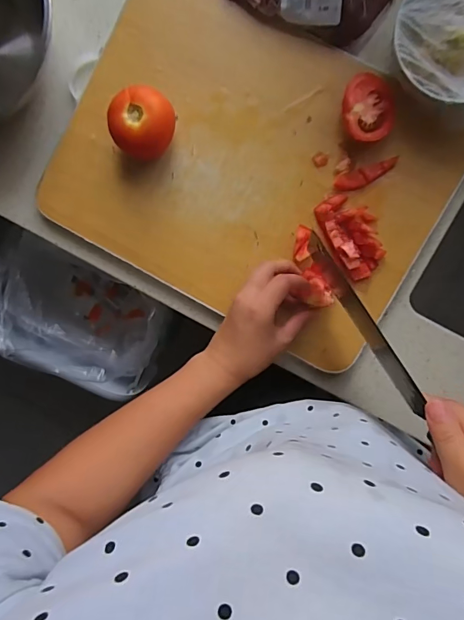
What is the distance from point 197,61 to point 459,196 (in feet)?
1.022

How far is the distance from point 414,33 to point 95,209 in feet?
1.166

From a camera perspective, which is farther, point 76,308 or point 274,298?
point 76,308

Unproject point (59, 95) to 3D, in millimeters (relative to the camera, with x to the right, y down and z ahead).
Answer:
(-194, -241, 468)

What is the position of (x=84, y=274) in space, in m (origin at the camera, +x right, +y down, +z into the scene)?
(-0.240, -0.058, 0.678)

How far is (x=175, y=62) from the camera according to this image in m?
0.443

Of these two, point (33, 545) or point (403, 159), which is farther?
point (403, 159)

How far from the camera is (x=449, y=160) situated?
43.1cm

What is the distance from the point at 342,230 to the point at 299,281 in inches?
3.31

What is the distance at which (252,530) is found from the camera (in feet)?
0.572

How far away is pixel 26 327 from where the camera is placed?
0.584 meters

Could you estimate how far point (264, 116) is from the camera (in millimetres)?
442

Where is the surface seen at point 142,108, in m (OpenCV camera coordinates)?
(-0.086, -0.193, 0.401)

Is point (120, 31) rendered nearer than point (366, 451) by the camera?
No

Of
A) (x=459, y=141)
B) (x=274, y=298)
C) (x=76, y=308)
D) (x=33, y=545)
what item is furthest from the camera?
(x=76, y=308)

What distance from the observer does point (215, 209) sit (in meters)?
0.453

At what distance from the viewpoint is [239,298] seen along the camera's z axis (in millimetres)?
389

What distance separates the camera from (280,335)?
402 millimetres

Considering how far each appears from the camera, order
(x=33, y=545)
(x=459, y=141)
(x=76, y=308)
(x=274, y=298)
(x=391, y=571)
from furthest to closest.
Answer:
1. (x=76, y=308)
2. (x=459, y=141)
3. (x=274, y=298)
4. (x=33, y=545)
5. (x=391, y=571)

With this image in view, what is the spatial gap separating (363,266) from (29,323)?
45.4 cm

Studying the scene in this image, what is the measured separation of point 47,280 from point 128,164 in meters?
0.273

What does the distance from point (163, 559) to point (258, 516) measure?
0.137 ft

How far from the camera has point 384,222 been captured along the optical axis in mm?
440
